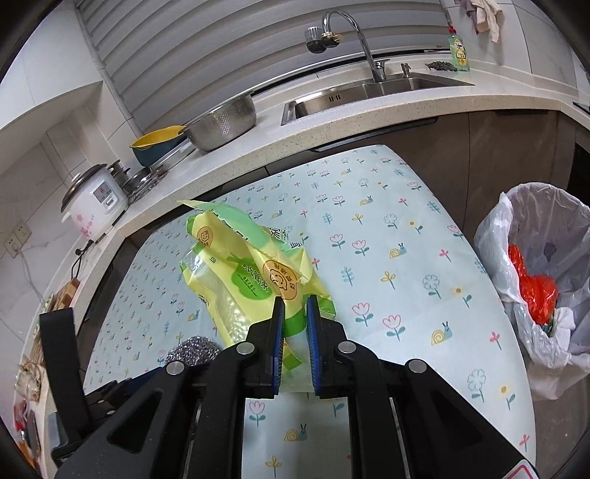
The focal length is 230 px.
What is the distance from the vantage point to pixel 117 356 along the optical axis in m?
0.27

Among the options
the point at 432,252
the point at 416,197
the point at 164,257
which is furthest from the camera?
the point at 164,257

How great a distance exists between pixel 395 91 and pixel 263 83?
1.807ft

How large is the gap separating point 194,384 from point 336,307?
0.16 metres

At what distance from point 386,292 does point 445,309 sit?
57mm

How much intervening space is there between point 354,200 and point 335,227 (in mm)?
56

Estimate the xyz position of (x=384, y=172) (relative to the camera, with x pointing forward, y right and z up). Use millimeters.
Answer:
(321, 135, 116)

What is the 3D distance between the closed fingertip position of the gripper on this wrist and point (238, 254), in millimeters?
49

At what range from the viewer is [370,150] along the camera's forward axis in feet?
1.28

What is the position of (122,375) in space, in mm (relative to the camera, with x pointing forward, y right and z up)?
(237, -274, -200)

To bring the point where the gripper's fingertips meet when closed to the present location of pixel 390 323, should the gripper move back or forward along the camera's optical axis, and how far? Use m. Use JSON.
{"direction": "forward", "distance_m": 0.041}

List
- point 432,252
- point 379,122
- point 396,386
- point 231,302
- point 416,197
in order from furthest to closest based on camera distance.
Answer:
point 379,122 → point 416,197 → point 432,252 → point 231,302 → point 396,386

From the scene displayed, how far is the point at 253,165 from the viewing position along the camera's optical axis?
1.489ft

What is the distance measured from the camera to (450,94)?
1.095 ft

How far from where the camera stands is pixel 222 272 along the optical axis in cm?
13.6

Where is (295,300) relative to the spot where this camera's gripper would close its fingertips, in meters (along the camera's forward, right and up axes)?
(-0.013, -0.002, 0.010)

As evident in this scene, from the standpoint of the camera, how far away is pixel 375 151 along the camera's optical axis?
1.252 ft

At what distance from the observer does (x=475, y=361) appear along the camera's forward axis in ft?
0.38

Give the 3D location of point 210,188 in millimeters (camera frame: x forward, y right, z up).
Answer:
(485, -197, 136)

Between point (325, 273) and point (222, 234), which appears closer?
point (222, 234)

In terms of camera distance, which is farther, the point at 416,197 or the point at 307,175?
the point at 307,175

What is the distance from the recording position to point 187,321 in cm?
26.4

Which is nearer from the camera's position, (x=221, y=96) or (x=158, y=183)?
(x=158, y=183)

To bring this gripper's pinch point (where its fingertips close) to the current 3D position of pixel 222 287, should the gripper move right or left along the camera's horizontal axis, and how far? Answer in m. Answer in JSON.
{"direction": "left", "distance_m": 0.047}

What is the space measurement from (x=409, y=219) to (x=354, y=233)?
0.07 m

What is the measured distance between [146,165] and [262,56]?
674mm

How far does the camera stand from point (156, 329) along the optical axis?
0.914 ft
